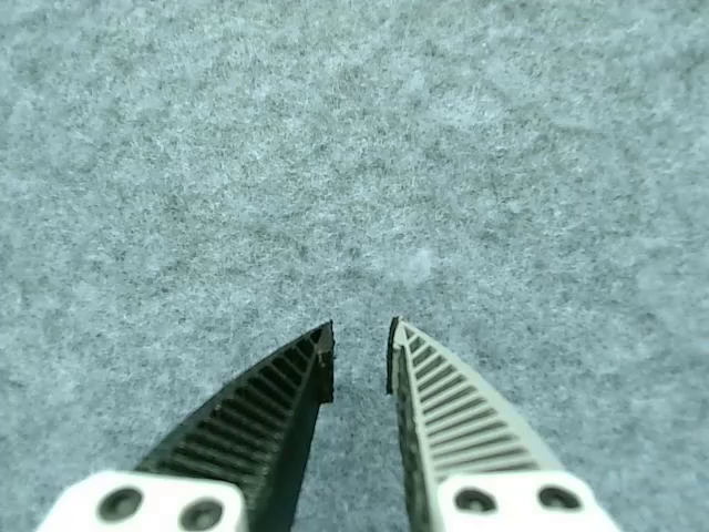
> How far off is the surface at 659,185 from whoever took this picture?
around 13.2 cm
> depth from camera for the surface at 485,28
around 14.1 cm
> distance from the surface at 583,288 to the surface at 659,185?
around 3.4 cm
